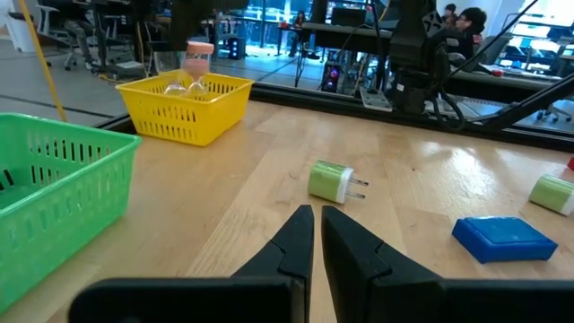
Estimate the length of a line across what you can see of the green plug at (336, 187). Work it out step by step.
Physical span ≈ 3.3 cm
Edges: (333, 201), (342, 165)
Apparent span = sqrt((342 - 333)^2 + (201 - 165)^2) = 37 px
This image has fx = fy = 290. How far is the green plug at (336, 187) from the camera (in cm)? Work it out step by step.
Depth = focal length * physical span / apparent span = 290 * 3.3 / 37 = 25.9 cm
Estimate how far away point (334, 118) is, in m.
0.491
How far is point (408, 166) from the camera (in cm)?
35.2
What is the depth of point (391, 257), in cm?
6.7
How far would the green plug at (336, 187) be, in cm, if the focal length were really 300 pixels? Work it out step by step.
Depth = focal length * physical span / apparent span = 300 * 3.3 / 37 = 26.8 cm
